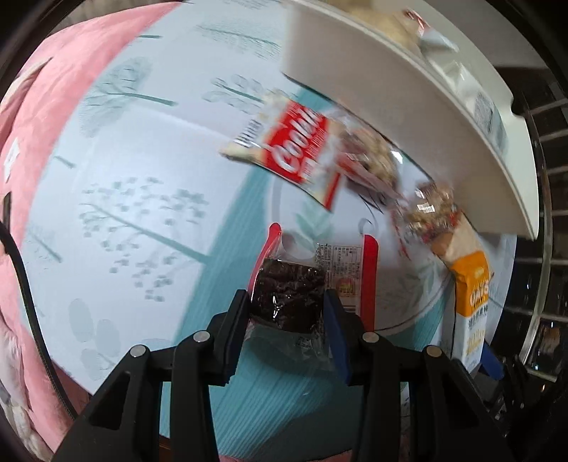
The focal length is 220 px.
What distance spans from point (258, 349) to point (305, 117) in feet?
0.544

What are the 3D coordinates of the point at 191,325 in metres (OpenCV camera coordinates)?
(-0.062, 0.058, 0.133)

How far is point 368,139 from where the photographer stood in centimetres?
12.7

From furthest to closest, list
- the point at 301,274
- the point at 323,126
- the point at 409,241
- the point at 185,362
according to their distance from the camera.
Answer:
the point at 409,241
the point at 323,126
the point at 301,274
the point at 185,362

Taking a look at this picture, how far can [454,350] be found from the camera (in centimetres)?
17.5

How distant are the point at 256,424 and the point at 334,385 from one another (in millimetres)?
76

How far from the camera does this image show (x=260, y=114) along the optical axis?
0.129m

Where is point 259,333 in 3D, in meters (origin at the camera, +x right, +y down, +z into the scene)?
(-0.016, 0.064, 0.141)

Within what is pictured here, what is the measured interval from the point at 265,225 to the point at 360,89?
0.403 ft

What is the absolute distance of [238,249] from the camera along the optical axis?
141 millimetres

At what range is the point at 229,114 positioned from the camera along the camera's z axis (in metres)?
0.141

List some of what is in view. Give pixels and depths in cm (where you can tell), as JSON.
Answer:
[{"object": "red cookie packet", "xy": [294, 149], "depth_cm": 13.3}, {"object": "pale blue printed cloth", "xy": [141, 177], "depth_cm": 13.0}, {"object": "pink cushion", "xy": [46, 106]}]

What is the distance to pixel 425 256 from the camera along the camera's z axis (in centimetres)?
16.7

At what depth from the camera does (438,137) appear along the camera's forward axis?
4.70 inches

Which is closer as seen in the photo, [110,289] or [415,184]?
[110,289]

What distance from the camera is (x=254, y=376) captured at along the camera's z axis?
13.9 cm

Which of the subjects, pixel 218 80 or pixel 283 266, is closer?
pixel 283 266

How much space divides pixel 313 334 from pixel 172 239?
0.108m
